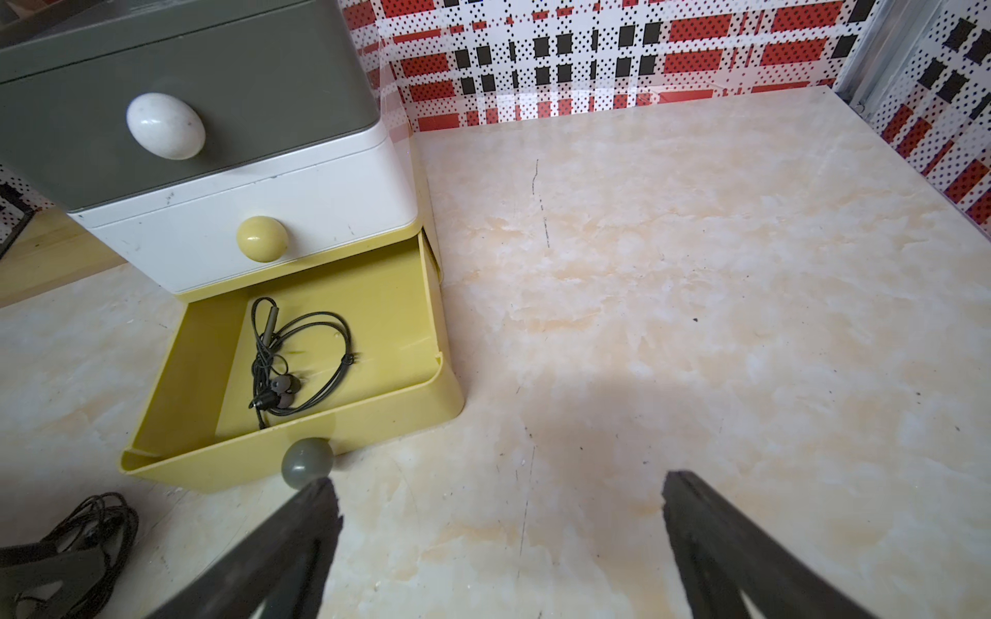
If the white knob at pixel x=163, y=121 were moved across to the opposite side of the gripper, which way would it go in the image, left or right?
Answer:
Right
Counting pixel columns from the left edge, does the yellow knob at pixel x=263, y=237 come after the middle column?
Answer:
No
From the camera's view, which side of the white knob at pixel x=163, y=121, right or left, is farther from the gripper?
Answer:
Left
Should a centred tool travel towards or away from the left side of the frame to grab the yellow knob at pixel x=263, y=237?
Answer:
Towards
